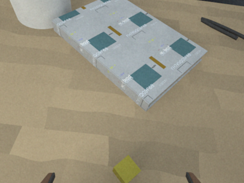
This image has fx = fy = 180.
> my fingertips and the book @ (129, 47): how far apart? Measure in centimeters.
about 16.2 centimetres
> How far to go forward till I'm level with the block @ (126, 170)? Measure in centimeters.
about 1.3 centimetres
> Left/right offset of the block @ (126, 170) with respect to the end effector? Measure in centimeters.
right 0.6 centimetres
